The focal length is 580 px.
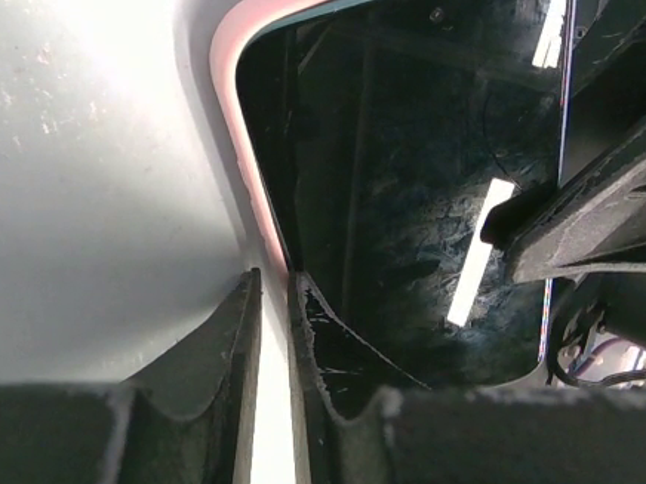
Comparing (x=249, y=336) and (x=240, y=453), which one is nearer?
(x=240, y=453)

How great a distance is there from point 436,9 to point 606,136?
0.294ft

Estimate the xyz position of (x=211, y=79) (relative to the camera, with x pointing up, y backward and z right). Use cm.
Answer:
(3.5, -12.1, -2.4)

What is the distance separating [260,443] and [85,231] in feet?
0.348

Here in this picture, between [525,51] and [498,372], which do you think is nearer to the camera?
[525,51]

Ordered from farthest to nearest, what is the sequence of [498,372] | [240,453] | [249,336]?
[498,372], [249,336], [240,453]

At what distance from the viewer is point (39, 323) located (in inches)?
4.32

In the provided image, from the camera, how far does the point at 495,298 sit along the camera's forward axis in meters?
0.171

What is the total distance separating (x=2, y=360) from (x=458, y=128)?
0.357 ft

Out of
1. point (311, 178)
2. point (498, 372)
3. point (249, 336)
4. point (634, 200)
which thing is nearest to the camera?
point (249, 336)

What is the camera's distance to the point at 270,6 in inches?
4.34

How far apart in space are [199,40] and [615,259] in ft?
0.417

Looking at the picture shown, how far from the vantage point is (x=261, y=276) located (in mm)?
159

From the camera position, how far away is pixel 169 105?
115 mm

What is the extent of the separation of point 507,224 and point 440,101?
0.045 metres

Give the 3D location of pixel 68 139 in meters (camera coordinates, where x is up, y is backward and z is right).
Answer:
(0.019, -0.101, -0.046)

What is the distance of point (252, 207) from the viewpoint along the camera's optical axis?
13.8 centimetres

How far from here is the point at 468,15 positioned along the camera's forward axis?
0.120m

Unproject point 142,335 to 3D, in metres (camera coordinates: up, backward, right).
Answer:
(-0.022, -0.132, -0.042)

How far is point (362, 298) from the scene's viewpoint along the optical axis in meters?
0.157

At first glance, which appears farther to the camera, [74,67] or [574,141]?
[574,141]

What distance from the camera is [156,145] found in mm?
116

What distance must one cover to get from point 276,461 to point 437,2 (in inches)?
6.08
